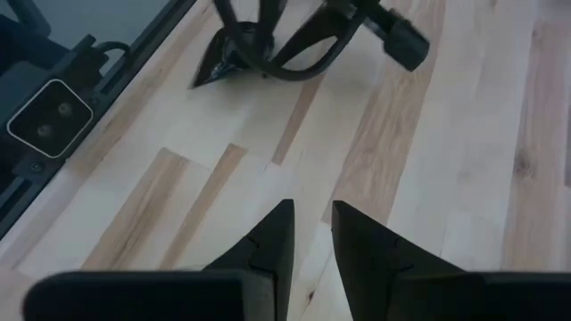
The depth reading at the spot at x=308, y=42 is 0.219m.
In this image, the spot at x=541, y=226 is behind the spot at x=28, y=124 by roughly 0.053m.
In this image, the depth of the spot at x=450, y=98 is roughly 0.263m.
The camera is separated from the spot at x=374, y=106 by 0.253m.
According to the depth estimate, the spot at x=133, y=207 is 0.203m from the camera.
